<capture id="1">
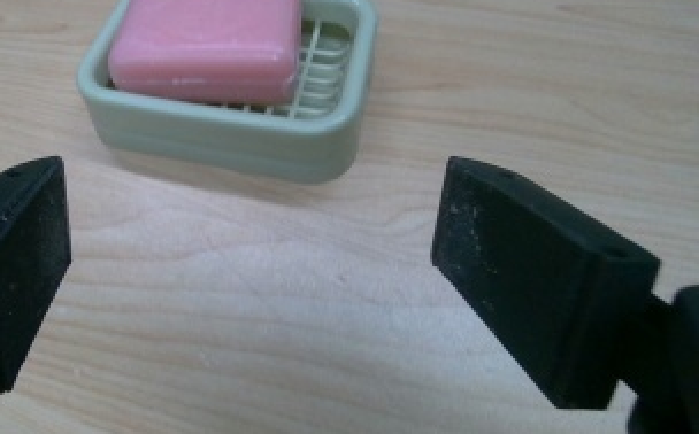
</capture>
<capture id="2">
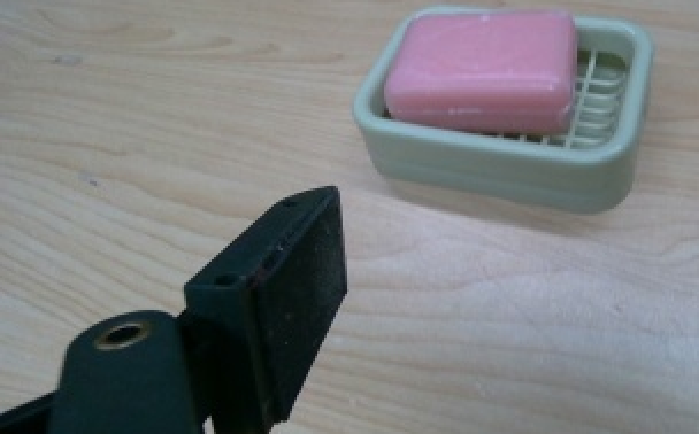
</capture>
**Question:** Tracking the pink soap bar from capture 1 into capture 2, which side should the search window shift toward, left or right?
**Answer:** Right.

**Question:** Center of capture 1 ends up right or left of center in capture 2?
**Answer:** Right.

